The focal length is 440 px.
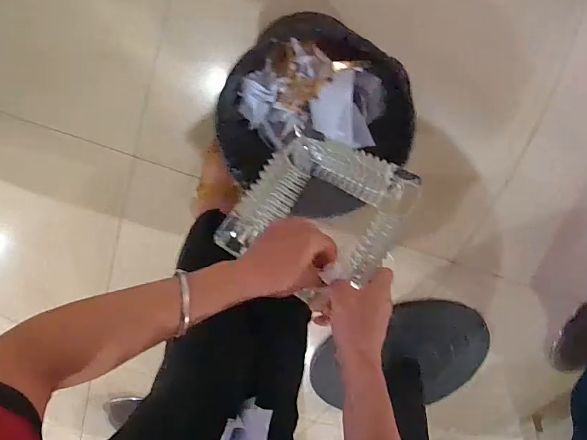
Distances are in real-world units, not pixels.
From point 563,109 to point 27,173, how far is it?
1230 mm

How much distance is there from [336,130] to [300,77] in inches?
3.53

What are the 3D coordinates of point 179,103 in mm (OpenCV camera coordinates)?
(-217, -225, 807)

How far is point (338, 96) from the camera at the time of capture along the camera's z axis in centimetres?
59.3

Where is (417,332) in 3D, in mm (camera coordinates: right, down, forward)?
(349, 304, 1135)

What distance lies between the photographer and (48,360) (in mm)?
270

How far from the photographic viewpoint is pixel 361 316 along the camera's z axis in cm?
40.9

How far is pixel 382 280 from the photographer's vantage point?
1.474 feet

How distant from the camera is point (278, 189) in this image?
1.744 feet

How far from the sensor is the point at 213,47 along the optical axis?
742 mm

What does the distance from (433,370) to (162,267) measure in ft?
2.792

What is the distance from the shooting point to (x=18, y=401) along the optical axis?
0.238 metres

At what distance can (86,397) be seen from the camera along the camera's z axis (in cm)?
142.7

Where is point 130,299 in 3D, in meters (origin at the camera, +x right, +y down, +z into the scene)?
(-0.130, 0.068, 0.339)

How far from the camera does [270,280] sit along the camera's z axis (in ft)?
1.280
